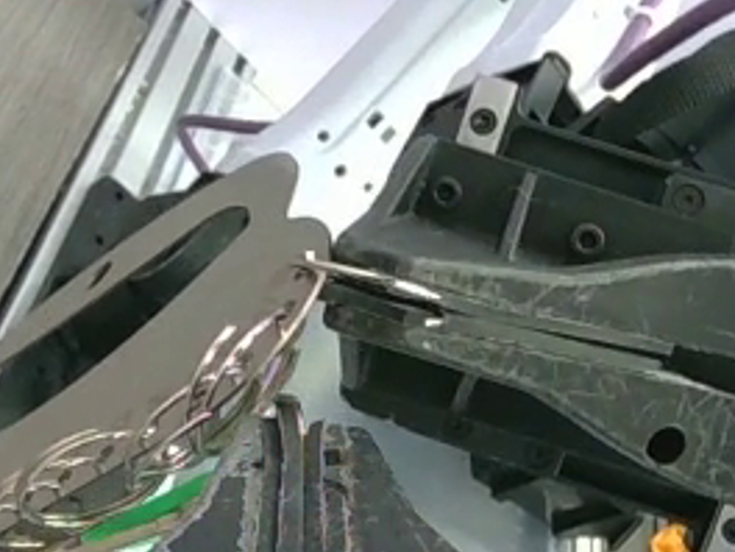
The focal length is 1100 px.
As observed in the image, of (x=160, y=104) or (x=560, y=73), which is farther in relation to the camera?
(x=160, y=104)

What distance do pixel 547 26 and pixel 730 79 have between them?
0.114 m

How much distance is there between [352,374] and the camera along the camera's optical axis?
0.742 ft

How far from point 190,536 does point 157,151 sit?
0.636m

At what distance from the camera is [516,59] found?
387mm

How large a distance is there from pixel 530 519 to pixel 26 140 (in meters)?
0.516

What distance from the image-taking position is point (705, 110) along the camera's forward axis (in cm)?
30.1

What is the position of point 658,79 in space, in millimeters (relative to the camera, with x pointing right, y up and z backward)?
(86, 58, -328)

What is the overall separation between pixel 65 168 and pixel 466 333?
0.520 m

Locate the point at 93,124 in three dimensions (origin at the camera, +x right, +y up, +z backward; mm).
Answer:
(-171, 94, -678)

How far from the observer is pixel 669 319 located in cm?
19.6

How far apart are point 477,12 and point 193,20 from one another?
13.56 inches

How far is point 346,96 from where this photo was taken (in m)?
0.519

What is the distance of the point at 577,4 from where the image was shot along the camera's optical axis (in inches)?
16.13

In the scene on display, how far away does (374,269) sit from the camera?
157 millimetres

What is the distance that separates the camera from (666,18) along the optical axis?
0.441m

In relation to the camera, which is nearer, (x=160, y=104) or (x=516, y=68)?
(x=516, y=68)

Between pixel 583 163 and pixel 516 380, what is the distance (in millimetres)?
81

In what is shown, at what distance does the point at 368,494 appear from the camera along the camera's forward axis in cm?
10.6

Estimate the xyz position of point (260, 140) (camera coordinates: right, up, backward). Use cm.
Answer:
(-5.2, 6.5, -52.7)
